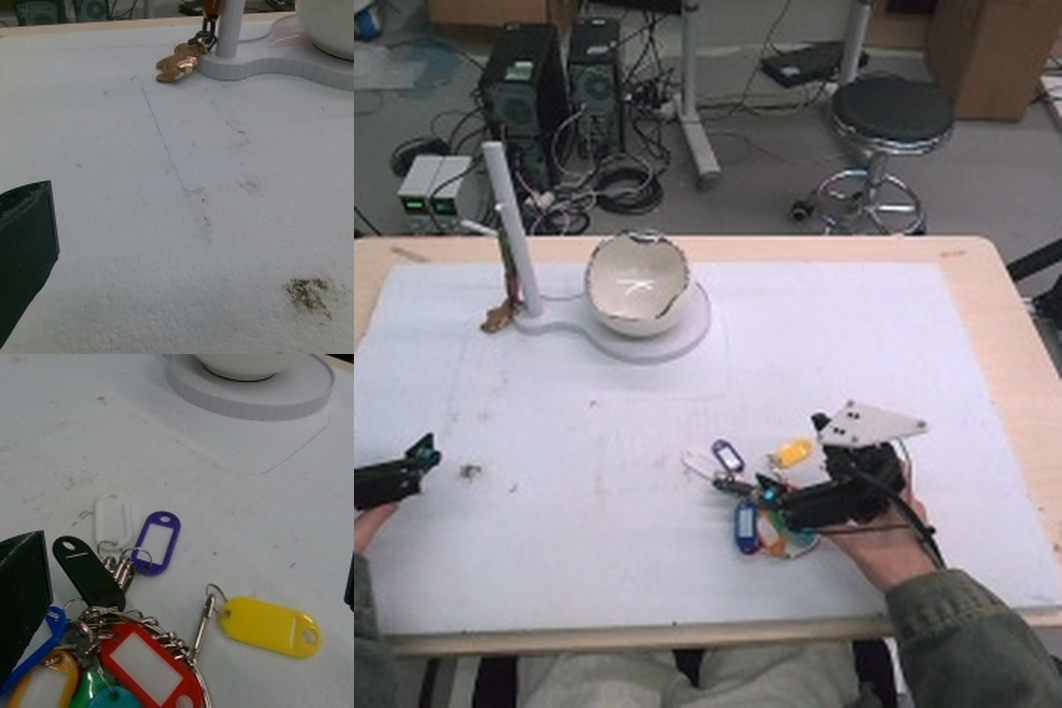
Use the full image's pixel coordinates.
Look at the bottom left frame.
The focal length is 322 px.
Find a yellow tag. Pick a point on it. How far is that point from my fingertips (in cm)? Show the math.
Where the fingertips would meet: at (189, 549), depth ≈ 11.2 cm
Yellow tag: at (270, 626), depth ≈ 15.2 cm
Forward = object depth − fingertip depth = 15.2 − 11.2 = 4.0 cm
Right of the fingertips ≈ 4.2 cm
Down from the fingertips ≈ 3.9 cm
Distance = √(forward² + right² + down²) = √(4.0² + 4.2² + 3.9²) = 7.0 cm
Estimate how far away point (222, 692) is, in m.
0.137
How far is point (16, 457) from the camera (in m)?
0.234
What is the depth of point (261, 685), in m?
0.140
